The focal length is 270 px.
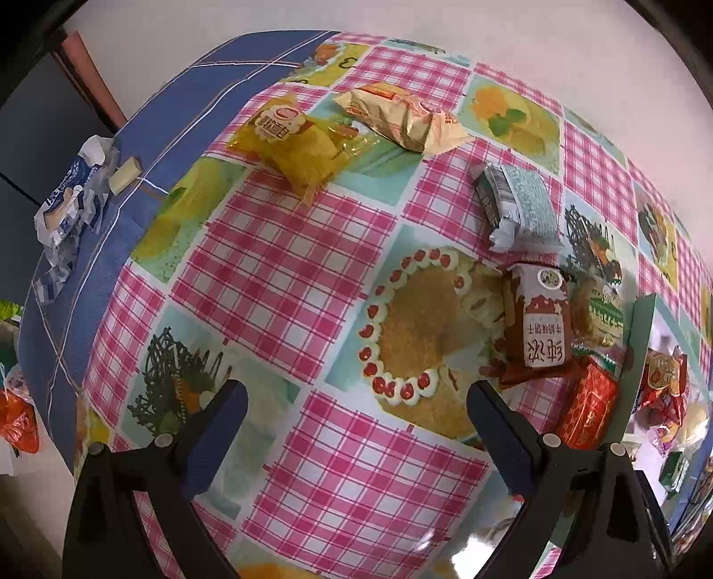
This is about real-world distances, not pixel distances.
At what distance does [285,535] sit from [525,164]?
0.35 metres

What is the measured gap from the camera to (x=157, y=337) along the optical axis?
0.521 feet

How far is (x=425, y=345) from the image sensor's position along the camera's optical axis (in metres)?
0.16

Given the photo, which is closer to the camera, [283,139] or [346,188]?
[283,139]

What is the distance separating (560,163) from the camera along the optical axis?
0.619ft

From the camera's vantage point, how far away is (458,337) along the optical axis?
0.16 m

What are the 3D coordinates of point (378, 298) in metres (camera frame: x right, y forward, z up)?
(0.014, 0.164, 0.005)

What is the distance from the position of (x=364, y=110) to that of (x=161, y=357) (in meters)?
0.24

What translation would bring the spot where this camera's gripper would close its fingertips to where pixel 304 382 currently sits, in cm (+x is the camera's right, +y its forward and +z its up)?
(-3.0, 2.3, -1.0)

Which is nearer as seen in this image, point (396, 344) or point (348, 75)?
point (396, 344)

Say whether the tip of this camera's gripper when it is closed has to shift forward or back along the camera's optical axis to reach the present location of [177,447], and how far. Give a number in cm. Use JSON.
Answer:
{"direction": "back", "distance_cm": 7.1}

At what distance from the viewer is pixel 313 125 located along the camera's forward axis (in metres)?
0.14

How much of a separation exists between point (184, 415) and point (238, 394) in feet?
0.31

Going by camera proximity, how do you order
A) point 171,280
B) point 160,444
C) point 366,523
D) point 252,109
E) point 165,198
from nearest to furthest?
1. point 160,444
2. point 366,523
3. point 171,280
4. point 165,198
5. point 252,109

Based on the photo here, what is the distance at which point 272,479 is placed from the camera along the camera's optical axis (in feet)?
0.46

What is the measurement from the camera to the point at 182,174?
7.69 inches

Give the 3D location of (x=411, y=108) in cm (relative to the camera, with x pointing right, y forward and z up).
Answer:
(4.0, 15.6, 14.1)

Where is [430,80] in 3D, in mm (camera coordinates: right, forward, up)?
(81, 214, 245)

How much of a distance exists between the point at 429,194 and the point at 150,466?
213 millimetres

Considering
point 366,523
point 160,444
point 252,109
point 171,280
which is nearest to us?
point 160,444

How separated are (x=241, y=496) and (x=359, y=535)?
0.263 ft

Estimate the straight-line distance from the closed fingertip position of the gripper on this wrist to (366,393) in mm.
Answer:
27

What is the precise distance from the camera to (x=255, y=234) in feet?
0.58

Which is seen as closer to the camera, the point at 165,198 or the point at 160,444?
the point at 160,444

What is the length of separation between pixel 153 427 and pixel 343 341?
15.5cm

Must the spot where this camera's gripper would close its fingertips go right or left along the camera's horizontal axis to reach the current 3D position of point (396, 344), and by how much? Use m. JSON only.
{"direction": "right", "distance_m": 0.024}

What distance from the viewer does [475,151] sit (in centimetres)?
19.3
